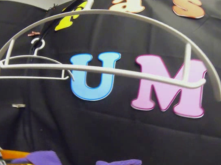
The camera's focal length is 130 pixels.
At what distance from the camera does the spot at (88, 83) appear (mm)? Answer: The estimated depth of the spot at (88, 83) from the camera is 624 mm.
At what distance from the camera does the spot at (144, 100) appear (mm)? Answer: The estimated depth of the spot at (144, 100) from the camera is 511 mm.
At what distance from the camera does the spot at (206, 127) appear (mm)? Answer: The estimated depth of the spot at (206, 127) from the camera is 397 mm.
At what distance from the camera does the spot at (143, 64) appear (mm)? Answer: The estimated depth of the spot at (143, 64) from the camera is 575 mm.
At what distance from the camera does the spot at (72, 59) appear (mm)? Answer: The estimated depth of the spot at (72, 59) from the camera is 723 mm.
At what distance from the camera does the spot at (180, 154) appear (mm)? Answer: The estimated depth of the spot at (180, 154) from the camera is 405 mm.
